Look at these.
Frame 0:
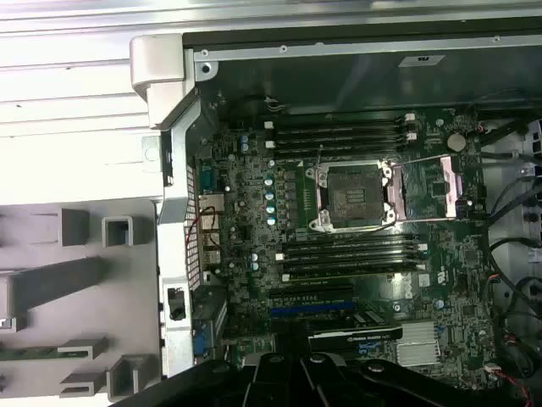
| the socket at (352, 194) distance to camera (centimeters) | 36 |
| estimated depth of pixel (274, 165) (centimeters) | 36 |
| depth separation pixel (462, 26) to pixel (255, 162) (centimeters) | 15 |
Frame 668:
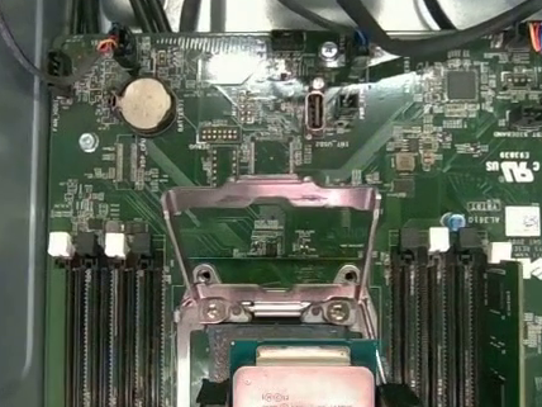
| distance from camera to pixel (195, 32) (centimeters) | 20 |
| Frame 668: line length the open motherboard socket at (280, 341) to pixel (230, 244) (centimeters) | 5 |
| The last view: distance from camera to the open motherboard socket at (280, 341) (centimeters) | 15 |
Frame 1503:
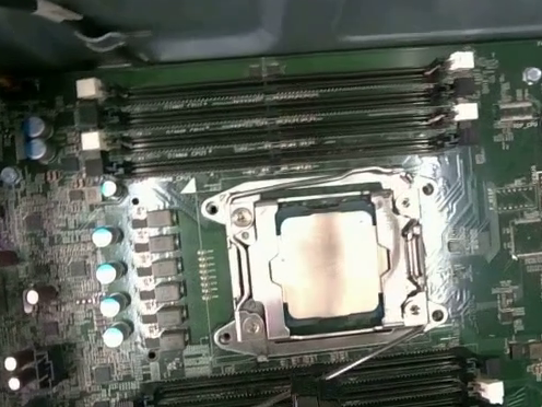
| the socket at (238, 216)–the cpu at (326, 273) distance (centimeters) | 4 |
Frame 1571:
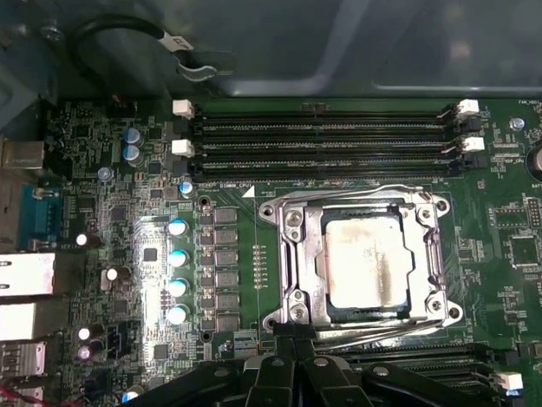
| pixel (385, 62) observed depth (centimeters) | 17 |
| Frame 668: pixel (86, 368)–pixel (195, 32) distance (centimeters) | 14 |
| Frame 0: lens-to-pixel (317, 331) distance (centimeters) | 29 |
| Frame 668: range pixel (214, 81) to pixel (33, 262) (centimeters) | 10 |
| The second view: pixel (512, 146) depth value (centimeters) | 19 |
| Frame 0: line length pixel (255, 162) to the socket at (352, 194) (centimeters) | 11 |
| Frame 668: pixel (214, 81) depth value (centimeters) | 20 |
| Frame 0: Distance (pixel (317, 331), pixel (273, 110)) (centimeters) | 22 |
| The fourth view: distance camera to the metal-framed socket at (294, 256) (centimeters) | 17 |
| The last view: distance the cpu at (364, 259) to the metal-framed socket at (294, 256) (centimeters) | 3 |
